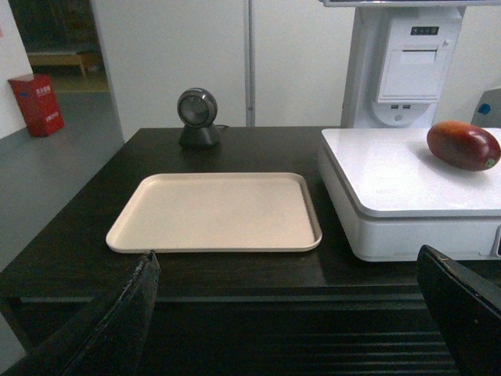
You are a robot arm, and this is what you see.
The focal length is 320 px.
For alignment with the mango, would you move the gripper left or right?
right
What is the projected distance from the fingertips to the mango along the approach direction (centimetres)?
30.7 cm
